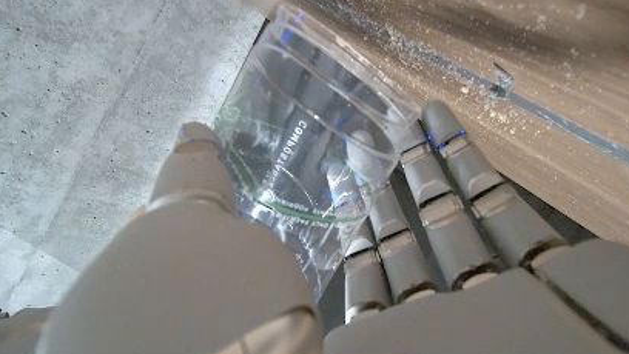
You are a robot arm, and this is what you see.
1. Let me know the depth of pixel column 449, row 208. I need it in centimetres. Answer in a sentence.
I'd estimate 11.1 centimeters.
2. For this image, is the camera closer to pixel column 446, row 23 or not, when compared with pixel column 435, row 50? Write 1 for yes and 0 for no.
1
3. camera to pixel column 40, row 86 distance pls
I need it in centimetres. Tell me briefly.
Close to 80.2 centimeters.
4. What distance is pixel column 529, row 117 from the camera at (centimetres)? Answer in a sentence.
It's about 23.0 centimeters away.
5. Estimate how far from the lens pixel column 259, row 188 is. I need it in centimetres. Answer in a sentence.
It's about 11.6 centimeters away.
